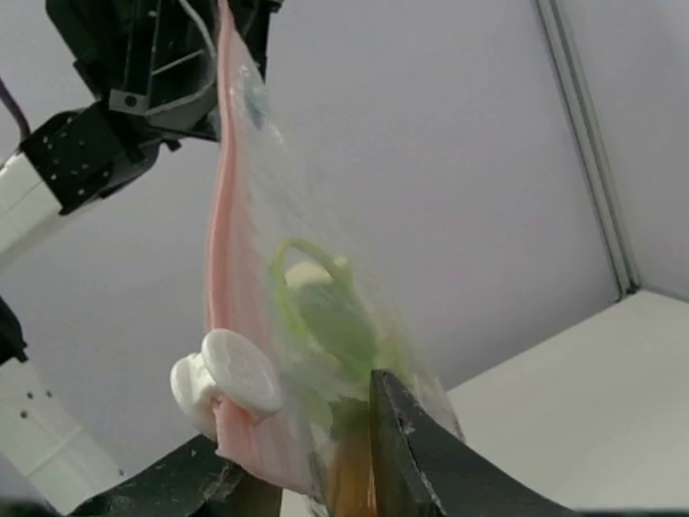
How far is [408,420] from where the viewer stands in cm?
10.6

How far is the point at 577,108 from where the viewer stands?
94.7 cm

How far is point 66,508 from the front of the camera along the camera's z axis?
1.806 ft

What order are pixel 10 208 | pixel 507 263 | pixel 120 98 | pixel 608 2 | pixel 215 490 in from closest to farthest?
pixel 215 490
pixel 120 98
pixel 10 208
pixel 608 2
pixel 507 263

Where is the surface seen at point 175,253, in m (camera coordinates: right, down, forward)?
(-0.230, -0.006, 0.854)

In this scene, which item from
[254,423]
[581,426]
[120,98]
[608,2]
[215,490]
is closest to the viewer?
[215,490]

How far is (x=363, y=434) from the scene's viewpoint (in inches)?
5.32

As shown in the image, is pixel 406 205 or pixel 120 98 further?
pixel 406 205

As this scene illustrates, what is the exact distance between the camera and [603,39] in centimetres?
85.9

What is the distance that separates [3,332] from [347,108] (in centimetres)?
52.9

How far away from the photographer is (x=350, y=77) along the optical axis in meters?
0.877

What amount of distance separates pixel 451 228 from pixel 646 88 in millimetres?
316

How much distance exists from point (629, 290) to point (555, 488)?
1.650ft

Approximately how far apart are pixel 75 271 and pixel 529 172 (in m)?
0.669

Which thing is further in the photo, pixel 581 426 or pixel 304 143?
pixel 304 143

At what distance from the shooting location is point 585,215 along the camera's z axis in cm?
99.8

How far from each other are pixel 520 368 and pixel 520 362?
17mm

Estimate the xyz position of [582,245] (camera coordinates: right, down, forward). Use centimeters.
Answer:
(38.2, -2.0, 100.5)

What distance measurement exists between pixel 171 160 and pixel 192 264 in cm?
14.2

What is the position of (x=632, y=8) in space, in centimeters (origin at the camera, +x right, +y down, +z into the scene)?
(35.7, -30.9, 79.0)

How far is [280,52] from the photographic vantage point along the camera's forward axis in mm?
850

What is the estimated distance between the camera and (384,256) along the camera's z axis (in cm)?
93.0

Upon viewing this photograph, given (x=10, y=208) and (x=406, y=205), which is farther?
(x=406, y=205)
